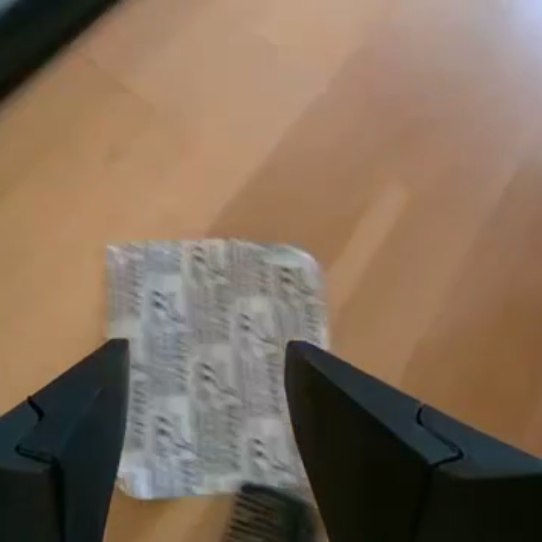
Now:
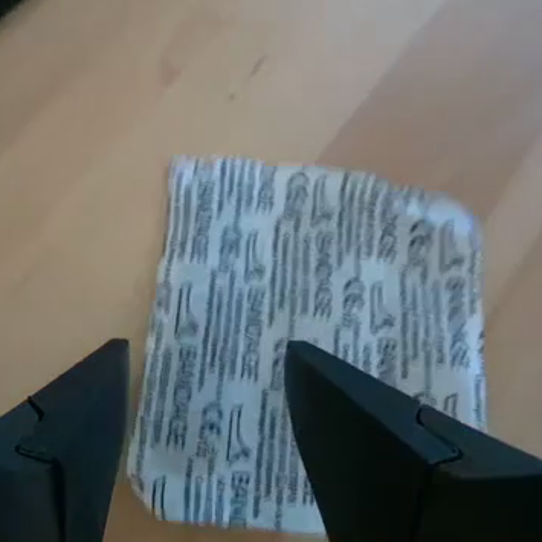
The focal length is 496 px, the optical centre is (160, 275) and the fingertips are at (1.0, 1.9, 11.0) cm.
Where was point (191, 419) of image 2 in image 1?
[147, 428]
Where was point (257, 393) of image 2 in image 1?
[190, 403]
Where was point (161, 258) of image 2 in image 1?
[104, 319]
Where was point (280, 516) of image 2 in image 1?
[217, 486]
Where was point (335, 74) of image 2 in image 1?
[223, 171]
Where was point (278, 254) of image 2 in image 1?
[189, 303]
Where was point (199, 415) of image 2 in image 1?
[152, 425]
